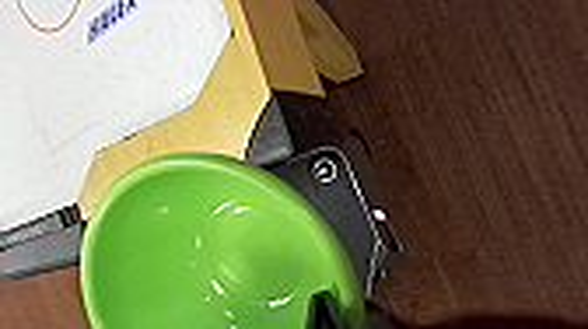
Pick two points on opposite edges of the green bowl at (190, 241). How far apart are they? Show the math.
Real size ≈ 11.4 cm
Endpoints: (85, 241), (337, 241)
Size in the image = 337 − 85 = 252 px
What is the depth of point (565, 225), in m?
0.817
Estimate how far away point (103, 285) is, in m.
0.145
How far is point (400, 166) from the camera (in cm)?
96.7
